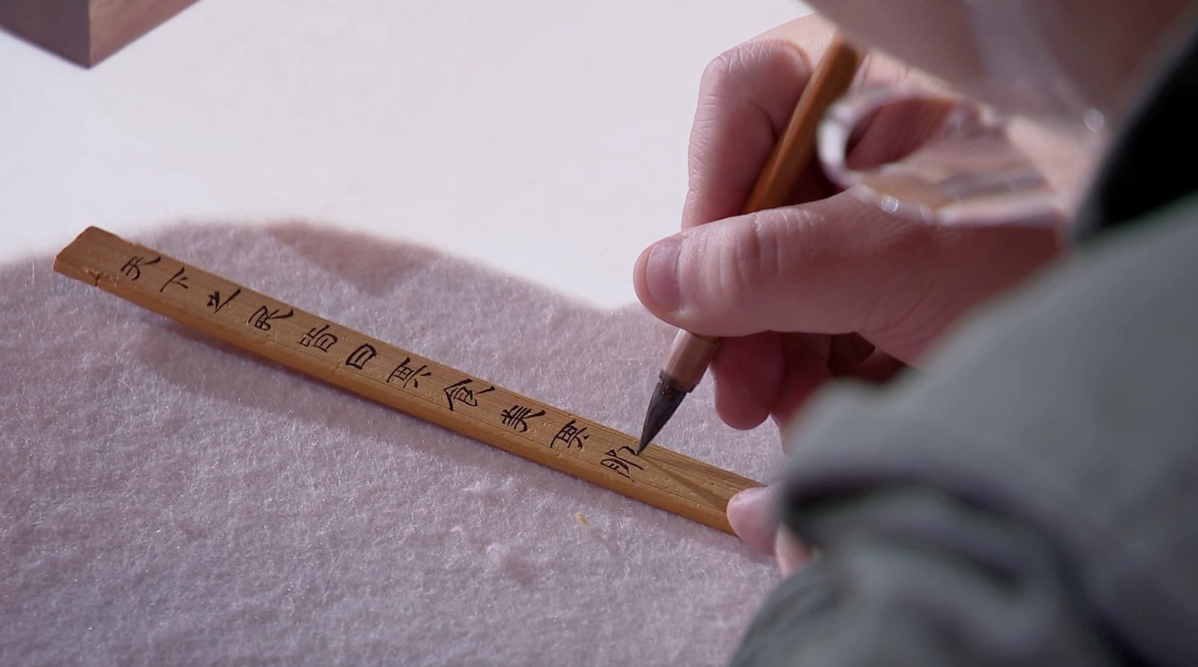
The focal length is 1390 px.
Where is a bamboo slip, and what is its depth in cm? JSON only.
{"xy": [404, 376], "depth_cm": 31.4}
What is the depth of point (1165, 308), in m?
0.155
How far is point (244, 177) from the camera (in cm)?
36.6
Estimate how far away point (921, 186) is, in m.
0.205
